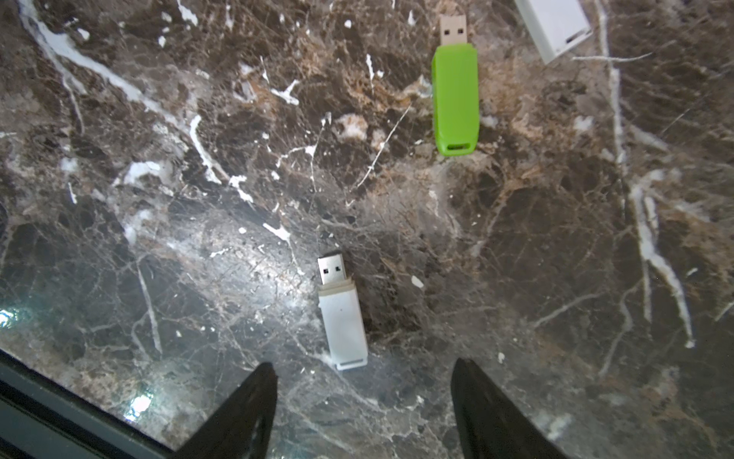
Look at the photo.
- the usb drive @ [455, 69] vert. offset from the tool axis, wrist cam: up by 0.096 meters
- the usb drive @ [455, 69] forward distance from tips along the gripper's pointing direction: 0.068 meters
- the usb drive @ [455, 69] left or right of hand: right
